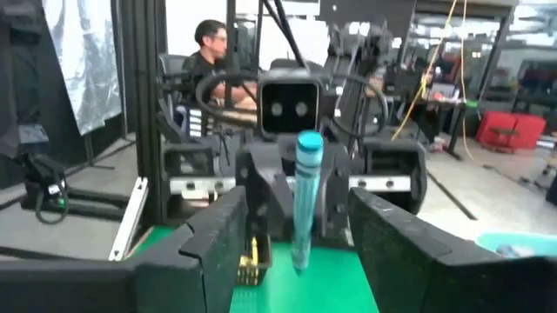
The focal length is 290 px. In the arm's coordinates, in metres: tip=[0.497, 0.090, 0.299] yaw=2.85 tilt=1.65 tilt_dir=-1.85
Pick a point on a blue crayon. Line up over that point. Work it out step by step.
Blue crayon: pixel (310, 139)
Going straight down, the gripper lands at: (302, 207)
Gap right in the image ~ -0.001 m
Gap up in the image ~ -0.006 m (measured parallel to the ground, though from here the point appears above the landing spot)
Image right, in the arm's axes = (cos(yaw), sin(yaw)) = (cos(2.85), sin(2.85)) = (-0.958, 0.287)
Image up, in the arm's axes = (-sin(yaw), cos(yaw)) = (-0.287, -0.958)
Move = gap right * image right + gap up * image up = -0.001 * (-0.958, 0.287) + (-0.006) * (-0.287, -0.958) = (0.003, 0.005) m
Goal = tip + move = (0.497, 0.090) + (0.003, 0.005) = (0.500, 0.095) m
Length of the move = sqrt(0.003**2 + 0.005**2) = 0.006 m
Lined up before moving (within 0.02 m)? 0.006 < 0.02, so yes
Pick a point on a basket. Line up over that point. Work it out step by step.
Basket: pixel (252, 272)
Going straight down, the gripper lands at: (302, 207)
Gap right in the image ~ -0.023 m
Gap up in the image ~ 0.269 m (measured parallel to the ground, though from here the point appears below the landing spot)
Image right, in the arm's axes = (cos(yaw), sin(yaw)) = (cos(2.85), sin(2.85)) = (-0.958, 0.287)
Image up, in the arm's axes = (-sin(yaw), cos(yaw)) = (-0.287, -0.958)
Move = gap right * image right + gap up * image up = -0.023 * (-0.958, 0.287) + 0.269 * (-0.287, -0.958) = (-0.055, -0.264) m
Goal = tip + move = (0.497, 0.090) + (-0.055, -0.264) = (0.442, -0.174) m
Length of the move = sqrt((-0.055)**2 + (-0.264)**2) = 0.270 m
Lined up before moving (within 0.02 m)? 0.270 >= 0.02, so no
